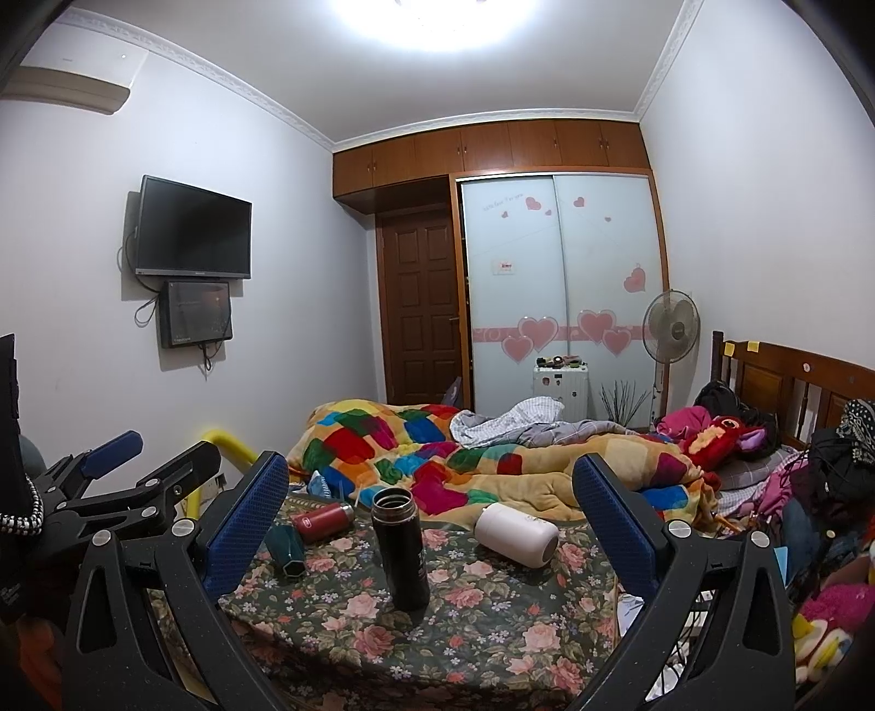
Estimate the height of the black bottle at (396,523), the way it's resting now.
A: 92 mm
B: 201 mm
B: 201 mm
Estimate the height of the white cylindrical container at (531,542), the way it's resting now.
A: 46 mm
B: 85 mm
B: 85 mm
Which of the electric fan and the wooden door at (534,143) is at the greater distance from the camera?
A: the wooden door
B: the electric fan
A: the wooden door
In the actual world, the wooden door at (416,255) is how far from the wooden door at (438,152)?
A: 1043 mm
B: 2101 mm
A: 1043 mm
